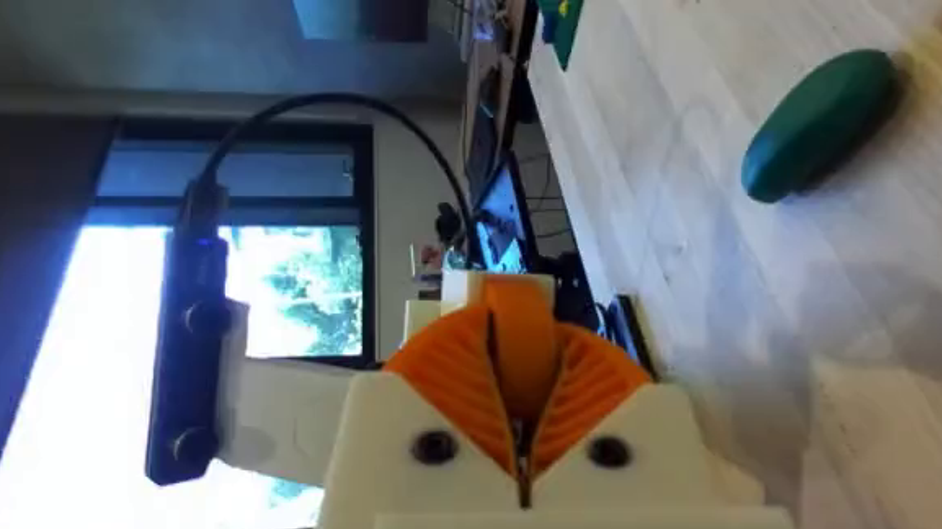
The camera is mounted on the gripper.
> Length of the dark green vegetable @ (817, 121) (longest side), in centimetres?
8.3 cm.
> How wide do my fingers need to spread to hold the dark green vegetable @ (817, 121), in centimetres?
4.0 cm.
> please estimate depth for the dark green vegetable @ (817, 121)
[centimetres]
24.7 cm.
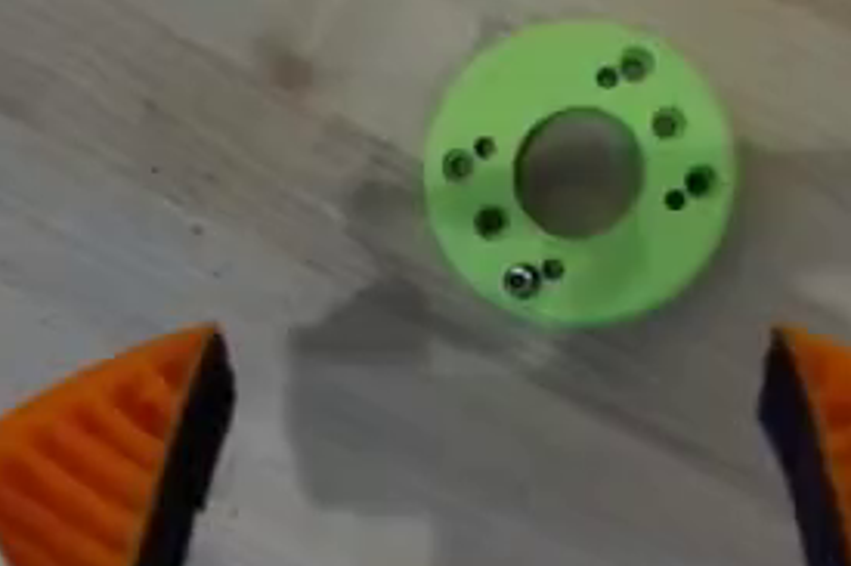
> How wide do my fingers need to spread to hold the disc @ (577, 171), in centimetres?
9.0 cm.
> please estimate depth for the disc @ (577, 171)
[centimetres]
34.1 cm.
